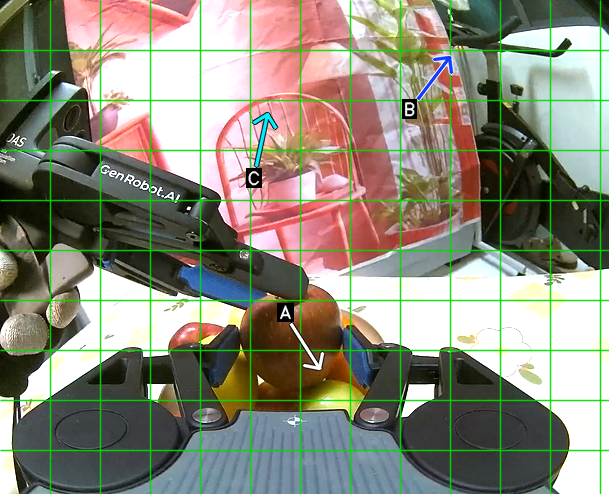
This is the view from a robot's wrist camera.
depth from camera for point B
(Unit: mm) about 681 mm
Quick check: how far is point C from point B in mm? about 704 mm
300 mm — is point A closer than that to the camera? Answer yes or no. yes
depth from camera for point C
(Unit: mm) about 708 mm
